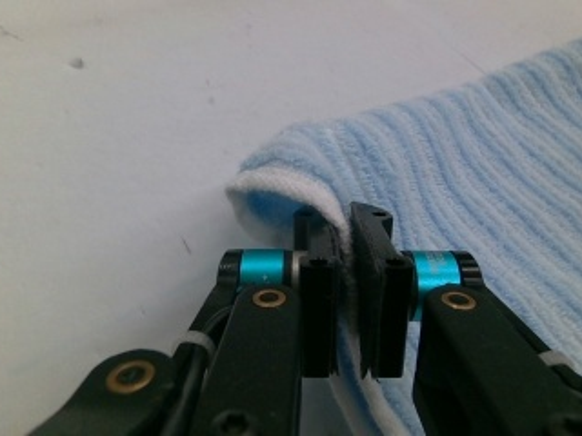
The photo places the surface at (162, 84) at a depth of 17.1 centimetres.
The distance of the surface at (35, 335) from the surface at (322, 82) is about 15.2 centimetres.
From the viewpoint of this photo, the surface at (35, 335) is 10.7 centimetres away.
